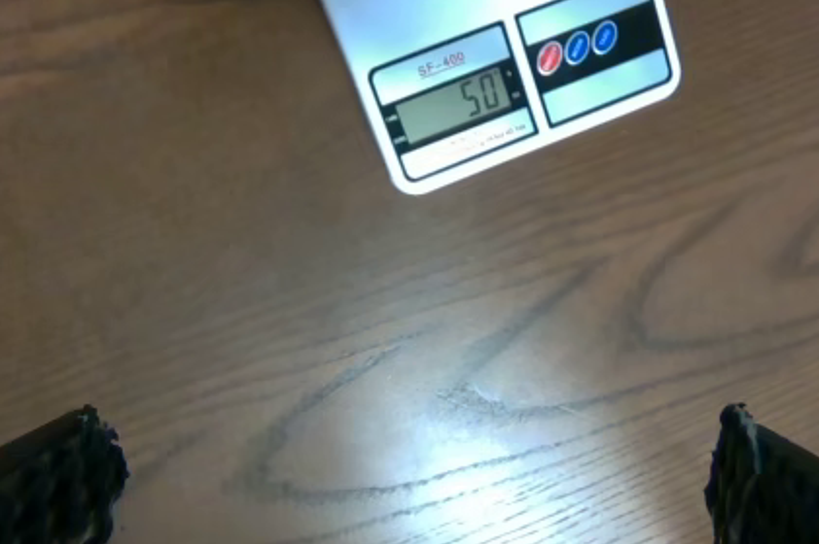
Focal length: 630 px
the grey display side-to-side offset from the fingertips - 22 mm to the right
Wrist-cam up/down from the gripper axis toward the scale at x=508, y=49 - Up
the scale lateral position vs fingertips - 40 mm to the right
